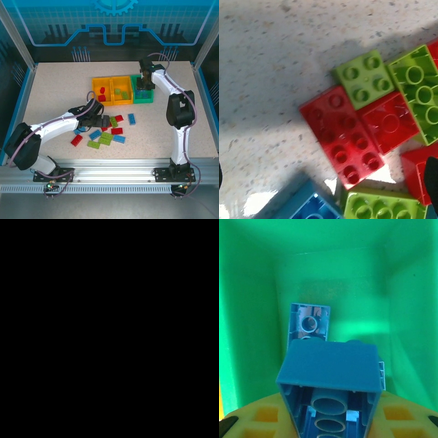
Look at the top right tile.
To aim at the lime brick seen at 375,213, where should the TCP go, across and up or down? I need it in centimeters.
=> Right by 3.9 centimetres and down by 7.7 centimetres
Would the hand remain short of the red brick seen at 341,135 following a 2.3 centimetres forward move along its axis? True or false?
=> True
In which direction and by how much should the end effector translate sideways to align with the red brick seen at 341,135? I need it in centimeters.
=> Right by 1.2 centimetres
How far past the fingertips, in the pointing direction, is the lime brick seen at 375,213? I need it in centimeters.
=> 3.1 centimetres
